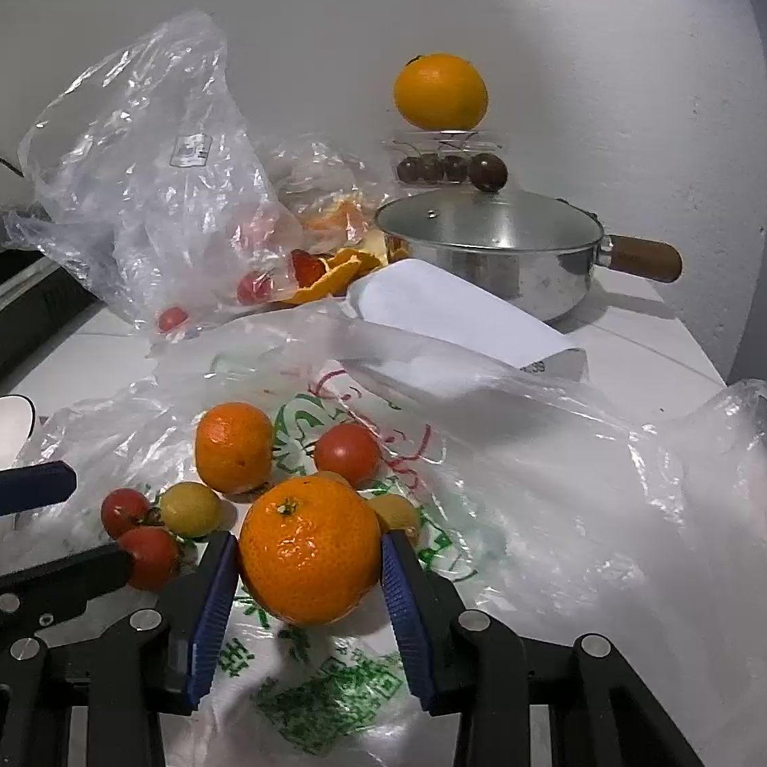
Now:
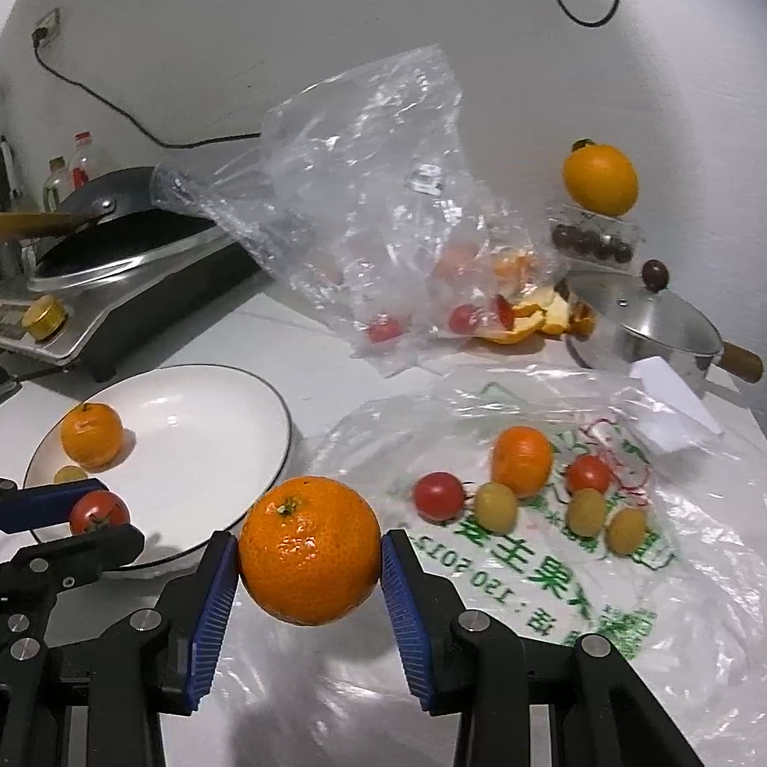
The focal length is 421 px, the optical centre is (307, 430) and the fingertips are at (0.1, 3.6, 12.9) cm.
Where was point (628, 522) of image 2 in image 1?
[391, 513]
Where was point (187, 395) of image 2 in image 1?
out of view
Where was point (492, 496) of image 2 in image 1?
[174, 497]
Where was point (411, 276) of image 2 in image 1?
[184, 257]
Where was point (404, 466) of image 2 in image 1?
[122, 475]
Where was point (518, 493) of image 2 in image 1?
[224, 489]
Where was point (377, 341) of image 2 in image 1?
[163, 334]
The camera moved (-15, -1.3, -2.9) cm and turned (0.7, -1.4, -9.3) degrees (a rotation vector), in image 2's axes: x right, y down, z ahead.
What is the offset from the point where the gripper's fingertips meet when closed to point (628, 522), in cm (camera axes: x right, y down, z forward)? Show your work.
Same point in image 1: (391, 513)
Lens distortion: too large to triangulate
Estimated depth ≈ 17.3 cm
Right of the camera ≈ 17.2 cm
Down from the camera ≈ 5.0 cm
From the fingertips = (right, down, depth) - fingertips = (17.2, 5.0, 17.3) - (0.1, 3.6, 12.9) = (17.1, 1.4, 4.4) cm
Between the fingers? no
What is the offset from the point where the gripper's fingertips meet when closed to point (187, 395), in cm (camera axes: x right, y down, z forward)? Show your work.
Same point in image 1: out of view, so can't triangulate
Estimated depth ≈ 30.0 cm
Right of the camera ≈ -8.8 cm
Down from the camera ≈ -2.5 cm
From the fingertips = (right, down, depth) - fingertips = (-8.8, -2.5, 30.0) - (0.1, 3.6, 12.9) = (-8.9, -6.1, 17.1) cm
Between the fingers? no
